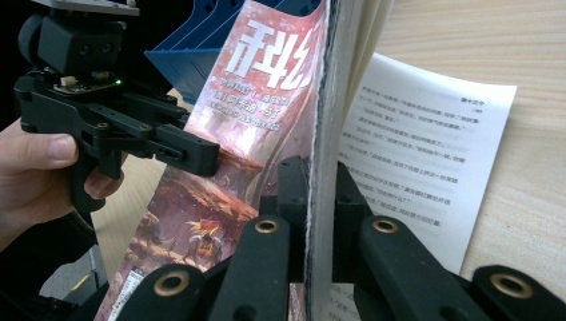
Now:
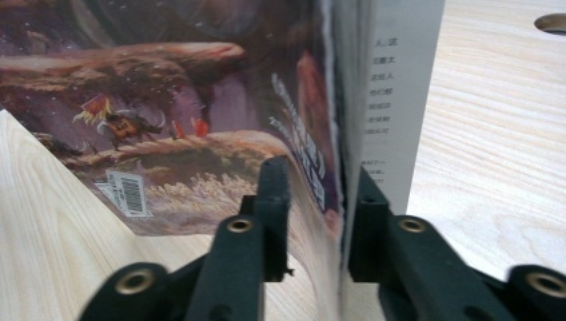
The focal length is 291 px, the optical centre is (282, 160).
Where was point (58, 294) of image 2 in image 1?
hidden
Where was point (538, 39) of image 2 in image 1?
out of view
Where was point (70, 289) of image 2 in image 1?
hidden
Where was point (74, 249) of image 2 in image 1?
hidden
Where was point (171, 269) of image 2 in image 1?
hidden
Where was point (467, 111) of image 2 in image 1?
[523, 54]
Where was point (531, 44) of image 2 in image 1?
out of view
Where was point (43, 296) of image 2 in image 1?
hidden
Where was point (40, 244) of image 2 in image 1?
hidden
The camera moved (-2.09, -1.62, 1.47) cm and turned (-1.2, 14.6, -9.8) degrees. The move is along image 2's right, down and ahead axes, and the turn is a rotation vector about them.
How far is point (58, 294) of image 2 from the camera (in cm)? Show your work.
Match in image 1: hidden, so can't triangulate
Estimated depth ≈ 18.4 cm
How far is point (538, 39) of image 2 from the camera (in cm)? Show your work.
Match in image 1: out of view, so can't triangulate
Estimated depth ≈ 27.7 cm
